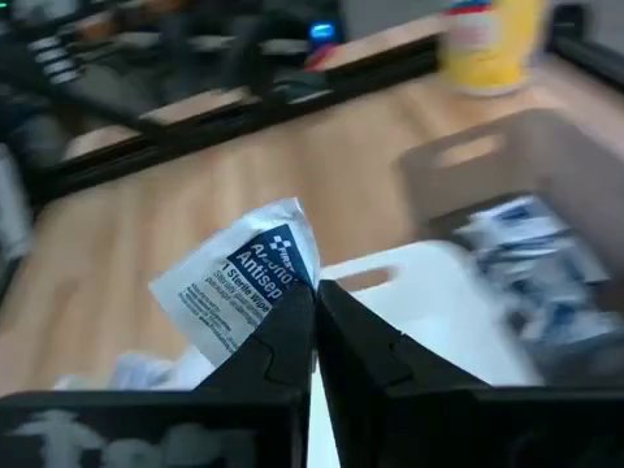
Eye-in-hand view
Give the depth of point (480, 220) relative to the camera. Report lengths in millimeters. Roughly is fine. Say it as you would aloud. Answer: three hundred seventy-seven millimetres
Distance of point (341, 326) relative to point (502, 399), in millimeters? Roughly is fine. Say it as you would aloud. Answer: forty-five millimetres
Find the distance between point (502, 399) and the camera. Report lengths in millimeters. Roughly is fine. Say it as you would aloud. Answer: thirty-eight millimetres
Give the depth of point (341, 326) relative to the camera. Report lengths in millimeters. Roughly is fine. Say it as you would aloud. Answer: eighty-one millimetres
How far away from the viewer does point (324, 375) sit, in millimeters? Roughly is fine. Say it as you would aloud. Answer: ninety-five millimetres
